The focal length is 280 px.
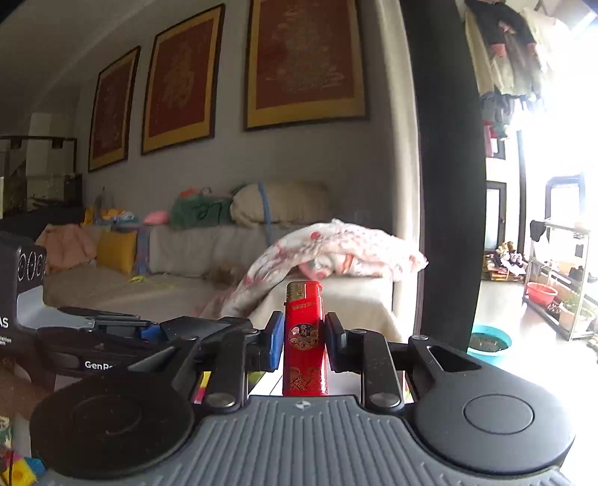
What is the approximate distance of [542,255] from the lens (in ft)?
5.855

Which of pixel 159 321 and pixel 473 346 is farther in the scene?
pixel 473 346

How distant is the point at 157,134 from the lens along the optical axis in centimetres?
165.8

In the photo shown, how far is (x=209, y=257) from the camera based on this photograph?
4.412ft

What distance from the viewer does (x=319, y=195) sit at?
4.003ft

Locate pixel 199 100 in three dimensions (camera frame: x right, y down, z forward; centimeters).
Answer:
(-66.1, -97.2, 151.3)

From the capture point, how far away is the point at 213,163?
1.531 m

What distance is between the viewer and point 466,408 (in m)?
0.047

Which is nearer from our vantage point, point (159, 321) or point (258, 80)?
point (159, 321)

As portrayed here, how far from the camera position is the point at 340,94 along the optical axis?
1245 mm

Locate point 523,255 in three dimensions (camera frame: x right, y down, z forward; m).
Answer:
(2.704, 0.048, 2.628)

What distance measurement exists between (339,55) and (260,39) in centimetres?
53.5

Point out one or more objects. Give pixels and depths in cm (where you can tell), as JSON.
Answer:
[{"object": "covered sofa", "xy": [209, 258]}, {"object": "teal basin", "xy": [490, 342], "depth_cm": 124.0}, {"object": "red lighter", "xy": [304, 329], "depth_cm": 12.8}]

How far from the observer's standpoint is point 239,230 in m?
1.287

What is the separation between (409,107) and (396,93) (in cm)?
5.9

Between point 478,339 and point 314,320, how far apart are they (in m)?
1.599

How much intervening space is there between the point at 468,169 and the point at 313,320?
39.04 inches

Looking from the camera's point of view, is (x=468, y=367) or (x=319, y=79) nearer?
(x=468, y=367)
